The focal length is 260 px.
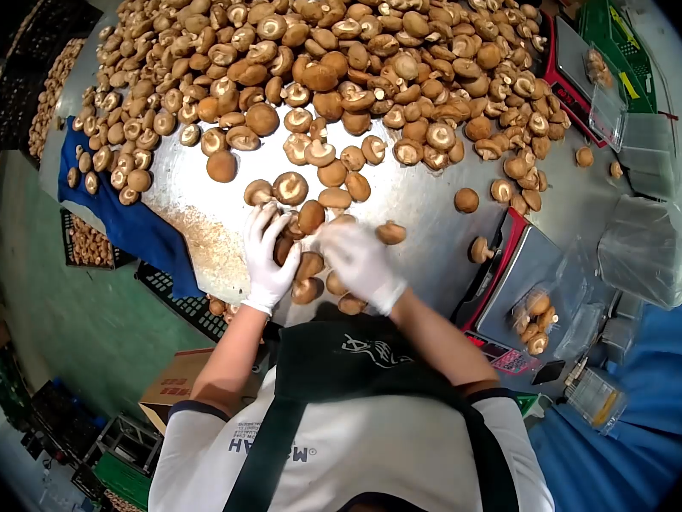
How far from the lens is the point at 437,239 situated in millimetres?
479

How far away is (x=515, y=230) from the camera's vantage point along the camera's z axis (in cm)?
40.6

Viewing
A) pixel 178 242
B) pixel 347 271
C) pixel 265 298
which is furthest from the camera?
pixel 178 242

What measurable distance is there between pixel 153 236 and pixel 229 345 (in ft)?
0.931

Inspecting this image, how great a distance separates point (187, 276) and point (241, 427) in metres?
0.361

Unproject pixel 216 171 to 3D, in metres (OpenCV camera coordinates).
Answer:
(-0.207, -0.142, 0.385)

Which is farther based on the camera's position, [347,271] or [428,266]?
[428,266]

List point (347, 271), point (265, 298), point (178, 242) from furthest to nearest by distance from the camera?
point (178, 242) → point (265, 298) → point (347, 271)

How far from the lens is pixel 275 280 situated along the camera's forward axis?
38.0 cm

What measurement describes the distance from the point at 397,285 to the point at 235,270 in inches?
11.71

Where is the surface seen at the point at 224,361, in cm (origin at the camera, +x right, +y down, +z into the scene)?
(-17.7, 16.0, 34.8)

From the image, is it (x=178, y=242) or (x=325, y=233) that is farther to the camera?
(x=178, y=242)

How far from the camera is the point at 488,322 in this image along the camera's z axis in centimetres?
40.9

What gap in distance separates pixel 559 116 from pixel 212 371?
85.2 centimetres

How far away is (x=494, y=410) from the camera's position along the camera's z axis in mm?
244

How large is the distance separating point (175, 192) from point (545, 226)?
2.611ft

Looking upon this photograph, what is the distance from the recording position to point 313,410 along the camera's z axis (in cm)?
21.3

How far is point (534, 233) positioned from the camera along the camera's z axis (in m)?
0.375

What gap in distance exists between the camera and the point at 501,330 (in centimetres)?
41.4

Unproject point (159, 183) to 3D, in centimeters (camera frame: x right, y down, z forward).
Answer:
(-35.6, -14.3, 41.1)

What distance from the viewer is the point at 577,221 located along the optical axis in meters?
0.456

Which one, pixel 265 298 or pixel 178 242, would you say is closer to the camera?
pixel 265 298

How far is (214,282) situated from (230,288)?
3.4 centimetres
